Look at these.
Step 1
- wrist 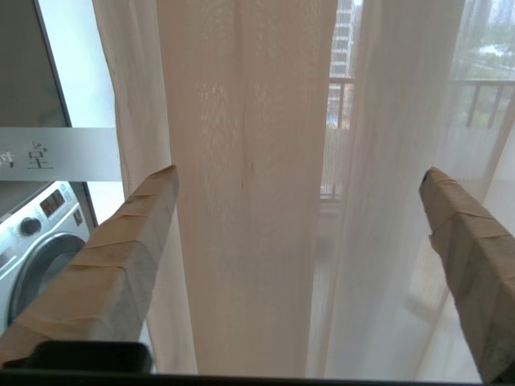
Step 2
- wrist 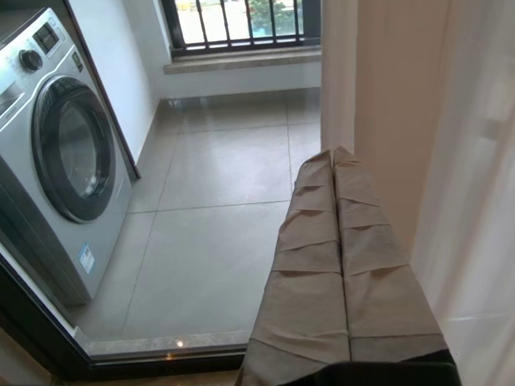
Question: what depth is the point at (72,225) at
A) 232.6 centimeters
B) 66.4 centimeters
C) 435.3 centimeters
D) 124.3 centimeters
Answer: D)

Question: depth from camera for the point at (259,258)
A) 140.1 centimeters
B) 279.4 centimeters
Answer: A)

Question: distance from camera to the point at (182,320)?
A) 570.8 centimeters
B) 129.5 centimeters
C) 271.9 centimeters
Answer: B)

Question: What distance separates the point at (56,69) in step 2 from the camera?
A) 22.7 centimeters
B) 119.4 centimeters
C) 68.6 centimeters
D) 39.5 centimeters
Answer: B)

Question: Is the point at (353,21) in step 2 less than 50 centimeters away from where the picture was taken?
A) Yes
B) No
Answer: A)

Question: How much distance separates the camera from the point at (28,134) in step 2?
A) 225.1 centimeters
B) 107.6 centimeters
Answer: B)

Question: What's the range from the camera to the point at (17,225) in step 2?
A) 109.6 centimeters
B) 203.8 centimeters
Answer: A)

